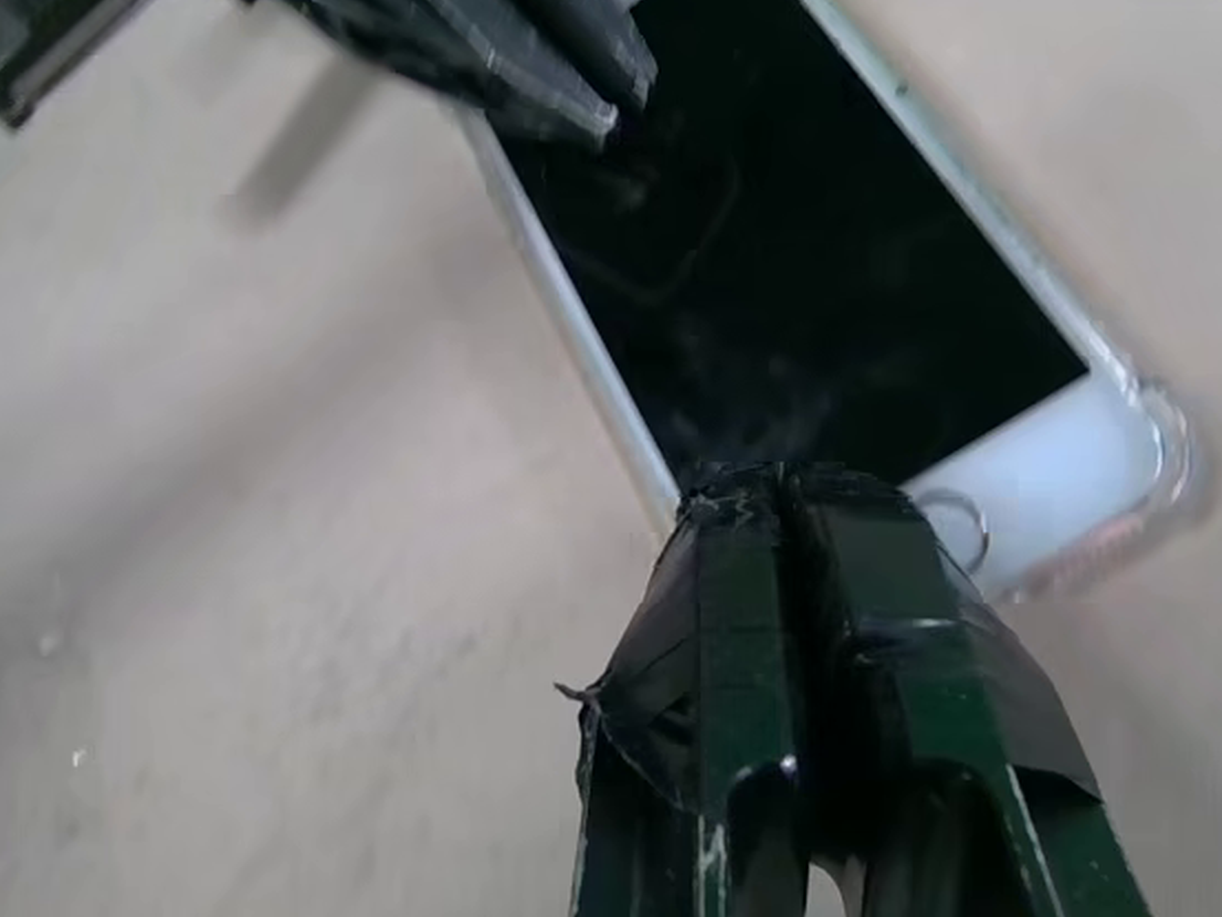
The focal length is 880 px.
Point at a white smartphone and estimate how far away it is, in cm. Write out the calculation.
Location: (781, 277)
Edge pixels: (620, 440), (960, 158)
Apparent size = √((960 − 620)² + (440 − 158)²) = 442 px
Physical size ≈ 5.6 cm
Distance = focal length × physical size ÷ apparent size = 880 × 5.6 ÷ 442 = 11.1 cm
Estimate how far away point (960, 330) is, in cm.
10.3
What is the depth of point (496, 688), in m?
0.111
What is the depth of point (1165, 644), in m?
0.085
